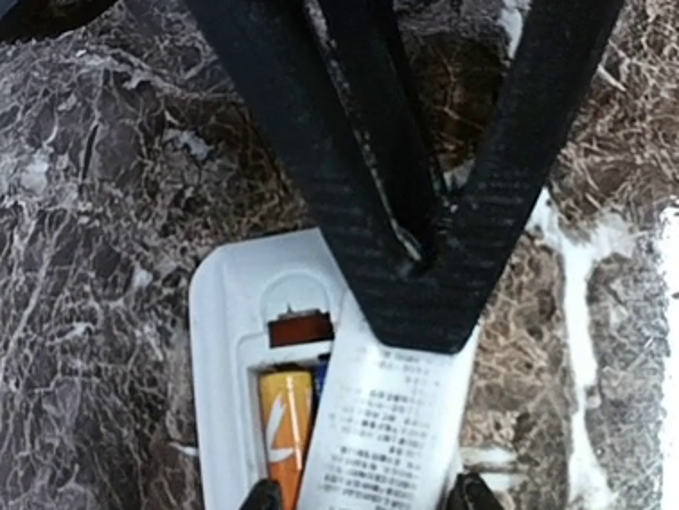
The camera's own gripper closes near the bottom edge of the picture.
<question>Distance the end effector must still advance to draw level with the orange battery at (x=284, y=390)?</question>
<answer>1.7 centimeters</answer>
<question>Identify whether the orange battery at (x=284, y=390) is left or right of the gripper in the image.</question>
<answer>left</answer>
